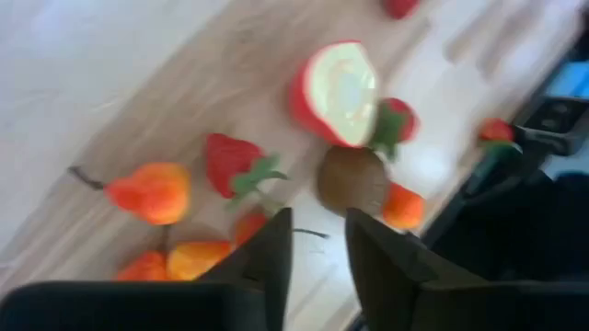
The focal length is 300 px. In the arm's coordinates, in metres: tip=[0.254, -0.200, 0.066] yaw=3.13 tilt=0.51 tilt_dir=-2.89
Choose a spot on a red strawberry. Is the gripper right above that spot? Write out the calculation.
Red strawberry: pixel (232, 154)
Where the gripper would land: (253, 176)
Offset right in the image ≈ -0.018 m
Offset up in the image ≈ 0.018 m
Image right, in the arm's axes = (cos(yaw), sin(yaw)) = (cos(3.13), sin(3.13)) = (-1.000, 0.012)
Image up, in the arm's axes = (-sin(yaw), cos(yaw)) = (-0.012, -1.000)
Move = offset right * image right + offset up * image up = -0.018 * (-1.000, 0.012) + 0.018 * (-0.012, -1.000) = (0.018, -0.018) m
New position = tip + move = (0.254, -0.200) + (0.018, -0.018) = (0.272, -0.218) m
Distance to move = sqrt(0.018^2 + (-0.018)^2) = 0.025 m
Lined up (within 0.02 m)? 0.025 >= 0.02, so no
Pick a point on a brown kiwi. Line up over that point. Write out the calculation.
Brown kiwi: pixel (352, 178)
Where the gripper would land: (253, 176)
Offset right in the image ≈ 0.051 m
Offset up in the image ≈ -0.001 m
Image right, in the arm's axes = (cos(yaw), sin(yaw)) = (cos(3.13), sin(3.13)) = (-1.000, 0.012)
Image up, in the arm's axes = (-sin(yaw), cos(yaw)) = (-0.012, -1.000)
Move = offset right * image right + offset up * image up = 0.051 * (-1.000, 0.012) + (-0.001) * (-0.012, -1.000) = (-0.051, 0.002) m
New position = tip + move = (0.254, -0.200) + (-0.051, 0.002) = (0.203, -0.198) m
Distance to move = sqrt((-0.051)^2 + 0.002^2) = 0.051 m
Lined up before moving (within 0.02 m)? 0.051 >= 0.02, so no
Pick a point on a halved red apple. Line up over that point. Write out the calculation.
Halved red apple: pixel (332, 97)
Where the gripper would land: (253, 176)
Offset right in the image ≈ 0.031 m
Offset up in the image ≈ 0.044 m
Image right, in the arm's axes = (cos(yaw), sin(yaw)) = (cos(3.13), sin(3.13)) = (-1.000, 0.012)
Image up, in the arm's axes = (-sin(yaw), cos(yaw)) = (-0.012, -1.000)
Move = offset right * image right + offset up * image up = 0.031 * (-1.000, 0.012) + 0.044 * (-0.012, -1.000) = (-0.032, -0.044) m
New position = tip + move = (0.254, -0.200) + (-0.032, -0.044) = (0.222, -0.244) m
Distance to move = sqrt((-0.032)^2 + (-0.044)^2) = 0.054 m
Lined up before moving (within 0.02 m)? 0.054 >= 0.02, so no
